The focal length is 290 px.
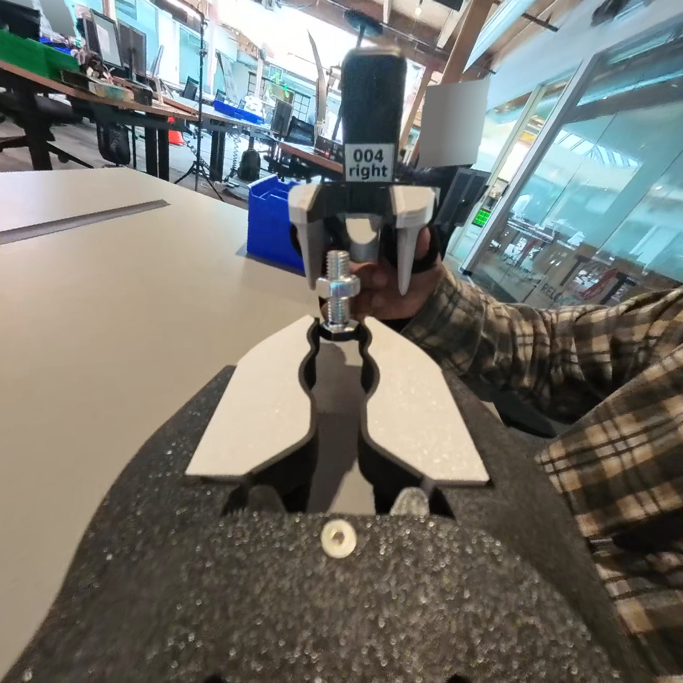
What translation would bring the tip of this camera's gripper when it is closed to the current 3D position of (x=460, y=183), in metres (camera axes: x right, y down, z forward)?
(0.639, -0.838, 1.388)

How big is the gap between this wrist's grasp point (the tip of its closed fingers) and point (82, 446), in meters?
0.177

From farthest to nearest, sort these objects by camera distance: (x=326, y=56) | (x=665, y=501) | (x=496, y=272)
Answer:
(x=326, y=56)
(x=496, y=272)
(x=665, y=501)

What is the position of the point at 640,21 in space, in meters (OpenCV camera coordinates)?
(2.493, -2.665, 2.390)

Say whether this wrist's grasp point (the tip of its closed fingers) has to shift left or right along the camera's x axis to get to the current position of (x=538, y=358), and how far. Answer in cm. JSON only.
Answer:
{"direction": "right", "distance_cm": 24.8}

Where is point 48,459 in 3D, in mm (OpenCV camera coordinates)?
(-168, 68, 165)

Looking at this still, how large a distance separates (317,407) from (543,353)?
0.963 feet

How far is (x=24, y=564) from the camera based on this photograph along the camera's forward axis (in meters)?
0.130

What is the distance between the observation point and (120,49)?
8.198 feet

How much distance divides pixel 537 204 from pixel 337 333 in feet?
13.865

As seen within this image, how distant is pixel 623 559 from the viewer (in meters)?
0.226

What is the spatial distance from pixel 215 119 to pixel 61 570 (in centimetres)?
393.4

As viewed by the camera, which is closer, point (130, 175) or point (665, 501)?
point (665, 501)

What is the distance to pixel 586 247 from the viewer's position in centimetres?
257.9

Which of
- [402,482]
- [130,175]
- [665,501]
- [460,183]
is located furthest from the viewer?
[460,183]

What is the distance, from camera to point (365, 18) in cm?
272.4

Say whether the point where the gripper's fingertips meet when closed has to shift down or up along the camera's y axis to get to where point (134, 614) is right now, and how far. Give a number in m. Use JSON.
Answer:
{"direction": "down", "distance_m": 0.049}

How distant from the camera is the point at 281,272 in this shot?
1.541 ft

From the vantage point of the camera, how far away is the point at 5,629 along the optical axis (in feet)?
0.376

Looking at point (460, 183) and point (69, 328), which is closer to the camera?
point (69, 328)

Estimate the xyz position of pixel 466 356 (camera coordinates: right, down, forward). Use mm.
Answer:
(147, 18, 337)

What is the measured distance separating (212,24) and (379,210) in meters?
7.622

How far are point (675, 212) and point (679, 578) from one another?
9.667 feet

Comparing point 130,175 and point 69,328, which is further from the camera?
point 130,175

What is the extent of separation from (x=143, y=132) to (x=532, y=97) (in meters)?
5.281

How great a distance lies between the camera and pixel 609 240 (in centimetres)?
239.4

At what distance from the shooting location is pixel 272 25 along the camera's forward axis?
4.984 metres
